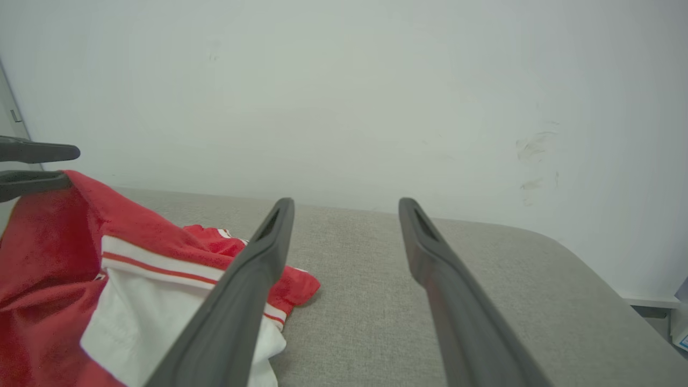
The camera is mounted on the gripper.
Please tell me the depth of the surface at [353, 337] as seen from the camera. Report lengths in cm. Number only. 23.7
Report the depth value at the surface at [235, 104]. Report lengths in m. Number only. 0.619
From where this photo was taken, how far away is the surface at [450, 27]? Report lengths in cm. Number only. 50.7
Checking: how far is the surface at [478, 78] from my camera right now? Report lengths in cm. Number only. 53.5
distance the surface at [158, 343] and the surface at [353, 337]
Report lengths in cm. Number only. 15.4
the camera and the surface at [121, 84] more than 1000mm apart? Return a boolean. false
